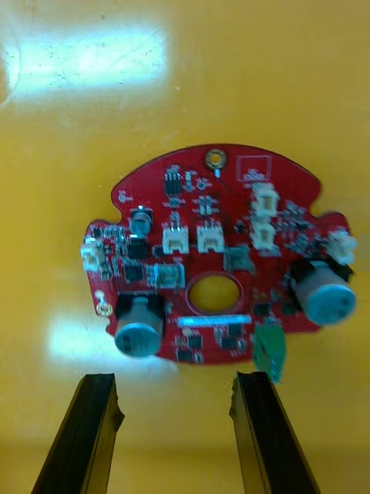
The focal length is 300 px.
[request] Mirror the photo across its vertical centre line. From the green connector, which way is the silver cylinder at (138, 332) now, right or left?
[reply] right
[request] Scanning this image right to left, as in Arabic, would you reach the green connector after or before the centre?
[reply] before
